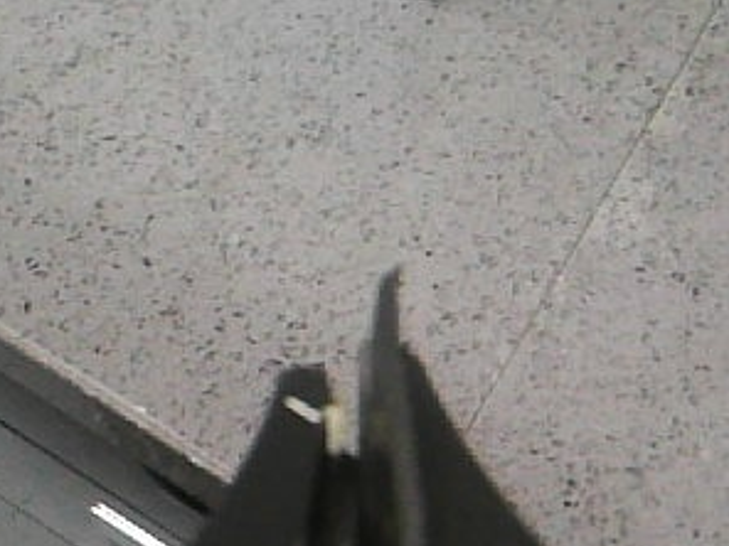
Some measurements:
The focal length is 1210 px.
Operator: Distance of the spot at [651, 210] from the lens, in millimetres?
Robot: 362 millimetres.
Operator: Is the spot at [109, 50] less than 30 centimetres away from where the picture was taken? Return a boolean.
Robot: False
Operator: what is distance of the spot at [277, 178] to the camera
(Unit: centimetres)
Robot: 36.4 centimetres.
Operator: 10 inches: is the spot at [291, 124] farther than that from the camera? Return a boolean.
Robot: True
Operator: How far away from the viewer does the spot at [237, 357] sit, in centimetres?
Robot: 33.7 centimetres.
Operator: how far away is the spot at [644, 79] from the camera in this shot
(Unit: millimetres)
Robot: 384 millimetres.
